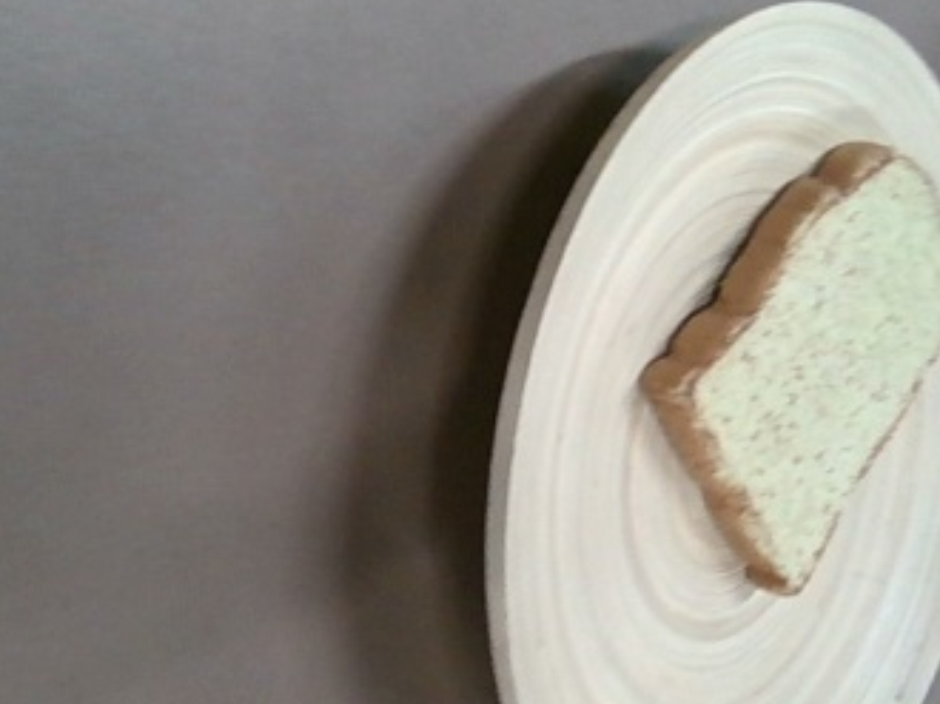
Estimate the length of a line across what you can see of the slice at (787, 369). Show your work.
True size: about 13.8 cm
Endpoints: (708, 506), (909, 161)
Apparent size = sqrt((909 - 708)^2 + (506 - 161)^2) = 399 px
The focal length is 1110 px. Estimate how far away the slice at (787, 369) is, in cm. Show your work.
Depth = focal length * true size / apparent size = 1110 * 13.8 / 399 = 38.4 cm
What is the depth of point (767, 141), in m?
0.354
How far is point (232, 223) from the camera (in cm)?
25.6
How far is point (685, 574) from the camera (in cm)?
37.9
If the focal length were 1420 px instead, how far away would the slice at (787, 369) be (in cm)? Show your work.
Depth = focal length * true size / apparent size = 1420 * 13.8 / 399 = 49.1 cm
